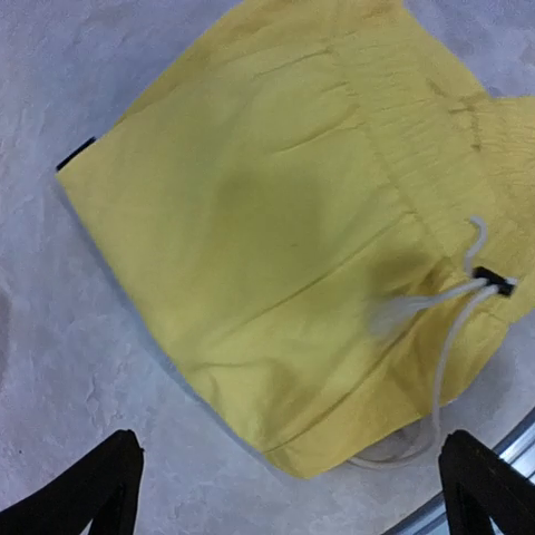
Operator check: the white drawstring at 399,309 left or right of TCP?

right

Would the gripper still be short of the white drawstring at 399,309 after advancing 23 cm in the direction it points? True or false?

false

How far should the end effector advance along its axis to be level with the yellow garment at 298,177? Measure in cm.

14.9

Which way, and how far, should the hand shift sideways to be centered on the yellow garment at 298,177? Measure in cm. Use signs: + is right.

0.4

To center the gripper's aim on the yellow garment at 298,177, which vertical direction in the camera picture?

up

